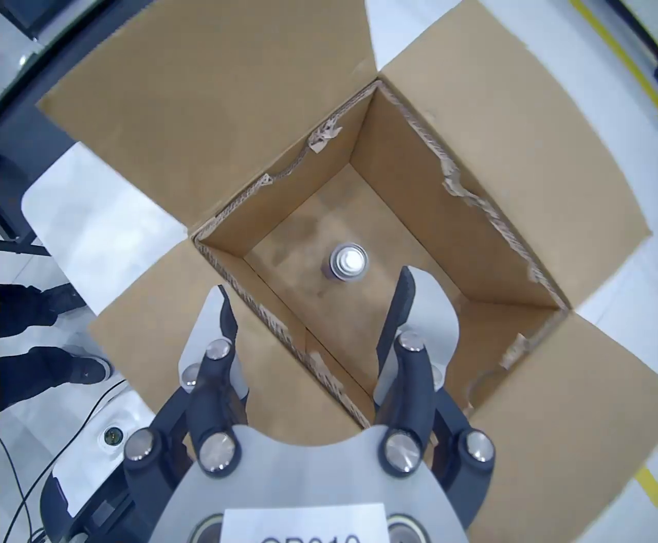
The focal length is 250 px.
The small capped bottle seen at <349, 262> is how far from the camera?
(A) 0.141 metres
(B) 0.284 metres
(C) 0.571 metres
B

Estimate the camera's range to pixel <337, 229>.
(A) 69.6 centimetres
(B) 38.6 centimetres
B

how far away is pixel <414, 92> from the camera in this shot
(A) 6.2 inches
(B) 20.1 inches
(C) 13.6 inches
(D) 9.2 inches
D

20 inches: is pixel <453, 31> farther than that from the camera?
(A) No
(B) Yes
A

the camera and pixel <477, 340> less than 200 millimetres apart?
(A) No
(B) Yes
A

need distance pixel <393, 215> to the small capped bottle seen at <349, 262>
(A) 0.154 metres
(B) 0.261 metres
A

